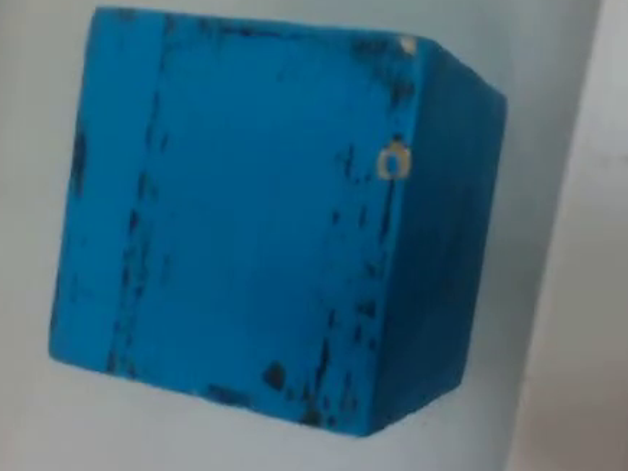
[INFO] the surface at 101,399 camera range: 19.1cm.
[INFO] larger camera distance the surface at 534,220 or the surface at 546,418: The surface at 534,220.
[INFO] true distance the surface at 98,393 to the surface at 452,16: 10.7cm.
